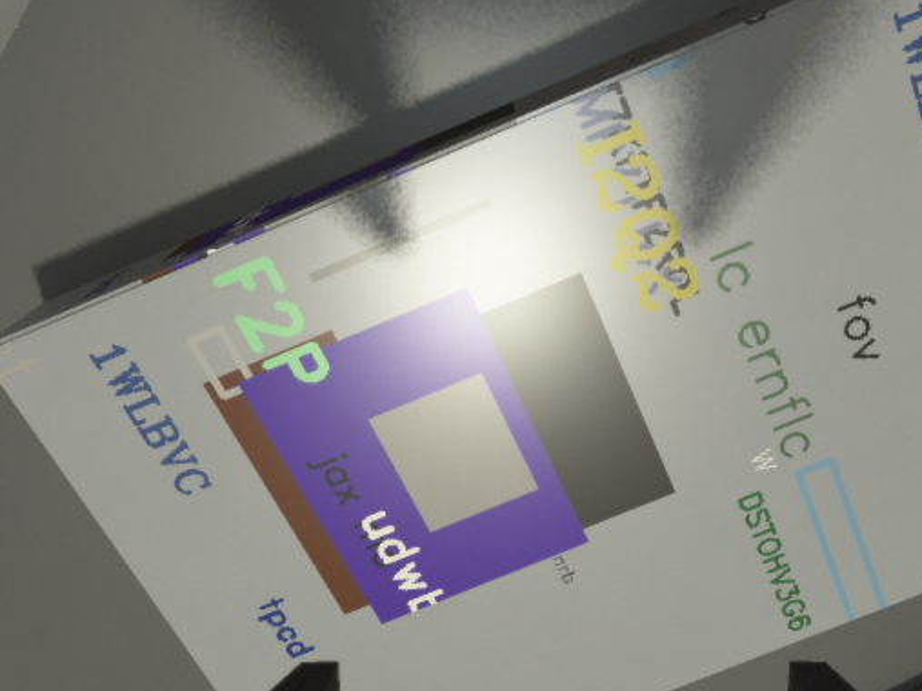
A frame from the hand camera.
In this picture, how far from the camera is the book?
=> 20.0 cm.
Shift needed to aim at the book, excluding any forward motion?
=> Right 0.5 cm, up 1.0 cm.
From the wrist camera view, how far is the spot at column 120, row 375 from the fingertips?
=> 12.5 cm.
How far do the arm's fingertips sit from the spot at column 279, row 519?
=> 11.4 cm.
